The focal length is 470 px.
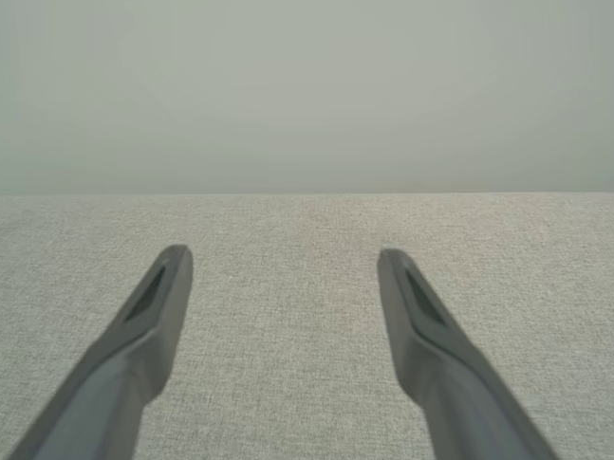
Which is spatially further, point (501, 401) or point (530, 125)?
point (530, 125)

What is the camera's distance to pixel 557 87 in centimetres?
57.4

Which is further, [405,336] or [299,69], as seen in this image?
[299,69]

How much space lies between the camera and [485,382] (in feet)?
0.24

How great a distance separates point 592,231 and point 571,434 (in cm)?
20.9

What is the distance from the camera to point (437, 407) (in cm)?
7.7

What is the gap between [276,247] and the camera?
37.3 cm

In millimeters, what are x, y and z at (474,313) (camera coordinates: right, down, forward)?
(106, 53, 307)

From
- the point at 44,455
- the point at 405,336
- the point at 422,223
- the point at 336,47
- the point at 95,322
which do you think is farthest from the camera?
the point at 336,47

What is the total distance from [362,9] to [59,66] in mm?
425

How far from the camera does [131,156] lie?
0.70 metres

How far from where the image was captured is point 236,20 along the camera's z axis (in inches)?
22.31

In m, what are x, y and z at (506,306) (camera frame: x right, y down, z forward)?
(0.127, 0.049, 0.312)

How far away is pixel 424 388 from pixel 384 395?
18.3 centimetres

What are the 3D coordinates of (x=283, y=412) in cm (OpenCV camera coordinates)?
(-1.3, 9.6, 24.6)

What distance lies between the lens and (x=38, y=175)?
0.74 meters

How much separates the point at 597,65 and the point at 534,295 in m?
0.38

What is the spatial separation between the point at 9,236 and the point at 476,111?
54.6cm

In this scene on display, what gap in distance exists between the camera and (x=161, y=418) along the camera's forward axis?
0.24m

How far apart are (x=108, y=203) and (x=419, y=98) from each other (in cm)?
39.7

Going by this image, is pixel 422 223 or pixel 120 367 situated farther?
pixel 422 223

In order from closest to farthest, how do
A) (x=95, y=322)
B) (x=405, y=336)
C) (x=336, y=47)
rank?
(x=405, y=336) → (x=95, y=322) → (x=336, y=47)

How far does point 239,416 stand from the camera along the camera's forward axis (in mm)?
243
